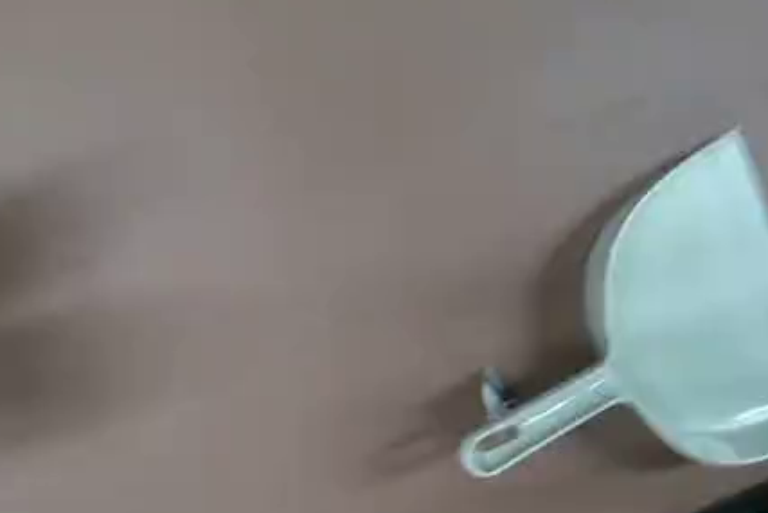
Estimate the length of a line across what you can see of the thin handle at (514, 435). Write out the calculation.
True size ~ 12.1 cm
Edges: (463, 465), (608, 382)
Size in pixels = sqrt((608 - 463)**2 + (465 - 382)**2) = 167 px
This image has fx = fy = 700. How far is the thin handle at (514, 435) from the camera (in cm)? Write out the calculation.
Depth = focal length * true size / size in pixels = 700 * 12.1 / 167 = 50.7 cm
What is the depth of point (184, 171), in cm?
53.6
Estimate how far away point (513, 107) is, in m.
0.523
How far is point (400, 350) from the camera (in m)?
0.549
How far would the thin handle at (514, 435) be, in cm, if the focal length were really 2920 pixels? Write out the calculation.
Depth = focal length * true size / size in pixels = 2920 * 12.1 / 167 = 211.6 cm
